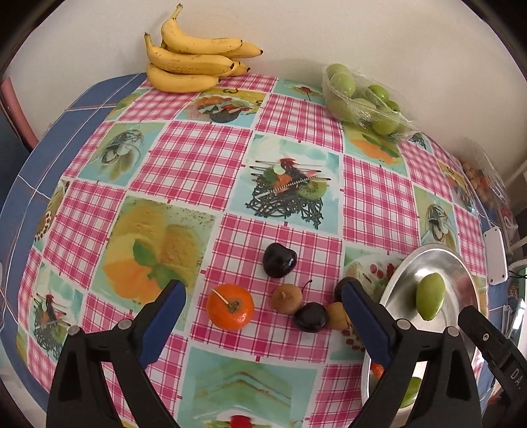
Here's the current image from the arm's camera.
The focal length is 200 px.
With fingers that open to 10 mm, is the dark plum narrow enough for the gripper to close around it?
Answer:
No.
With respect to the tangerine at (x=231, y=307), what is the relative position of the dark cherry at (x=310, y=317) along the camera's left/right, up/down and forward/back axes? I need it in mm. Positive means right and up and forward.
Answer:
+61, -15, +12
